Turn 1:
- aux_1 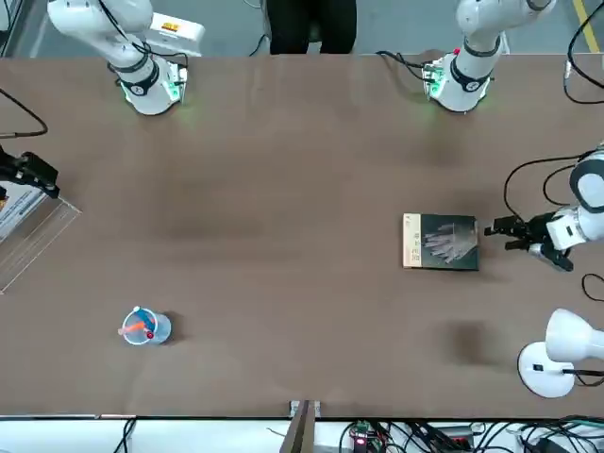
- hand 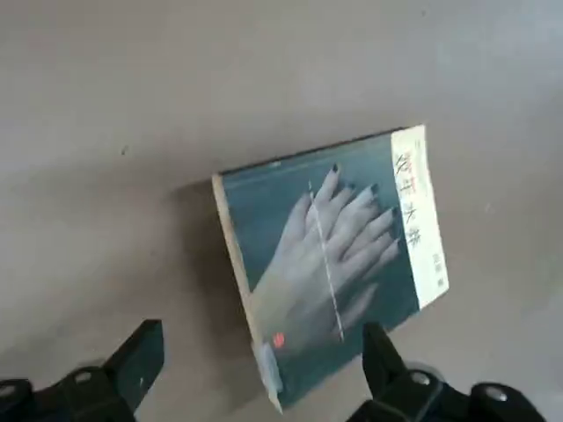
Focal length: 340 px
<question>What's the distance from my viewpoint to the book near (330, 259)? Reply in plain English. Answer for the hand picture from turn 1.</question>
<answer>The photo places the book near (330, 259) at a depth of 253mm.</answer>
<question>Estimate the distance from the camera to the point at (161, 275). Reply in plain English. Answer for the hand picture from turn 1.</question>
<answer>The point at (161, 275) lies at roughly 219mm from the camera.</answer>
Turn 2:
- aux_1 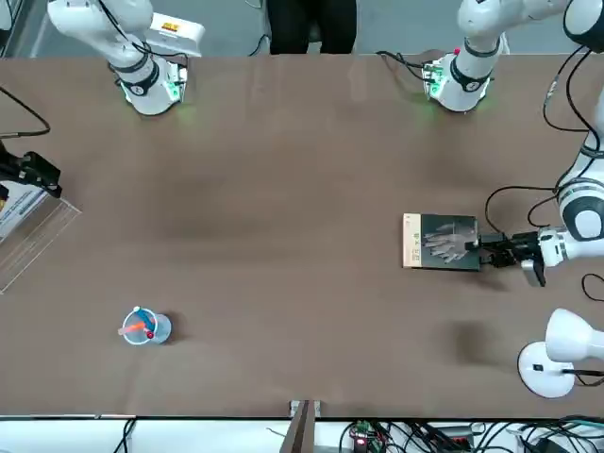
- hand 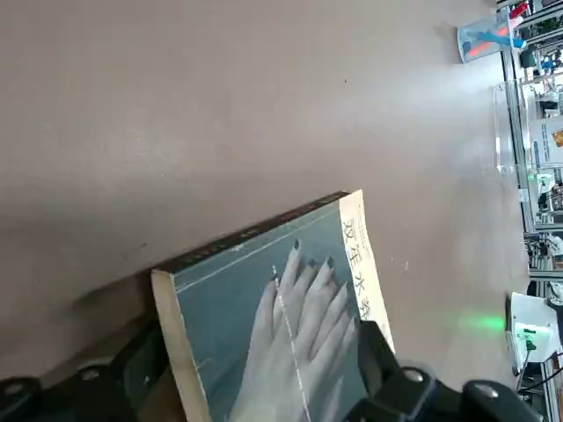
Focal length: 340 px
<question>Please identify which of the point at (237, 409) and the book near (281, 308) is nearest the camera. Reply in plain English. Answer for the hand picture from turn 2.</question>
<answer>Between the book near (281, 308) and the point at (237, 409), the nearer to the camera turns out to be the point at (237, 409).</answer>
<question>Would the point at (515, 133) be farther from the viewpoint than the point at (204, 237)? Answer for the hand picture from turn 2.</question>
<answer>yep</answer>
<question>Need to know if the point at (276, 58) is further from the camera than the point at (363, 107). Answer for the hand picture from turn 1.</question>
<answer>nope</answer>
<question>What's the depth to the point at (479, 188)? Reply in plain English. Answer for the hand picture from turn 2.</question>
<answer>The point at (479, 188) has a depth from the camera of 826mm.</answer>
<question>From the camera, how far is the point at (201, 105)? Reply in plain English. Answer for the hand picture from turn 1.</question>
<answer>The distance from the camera to the point at (201, 105) is 225mm.</answer>
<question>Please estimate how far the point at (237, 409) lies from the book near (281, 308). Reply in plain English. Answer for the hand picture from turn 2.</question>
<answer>The direct distance between the point at (237, 409) and the book near (281, 308) works out to 55mm.</answer>
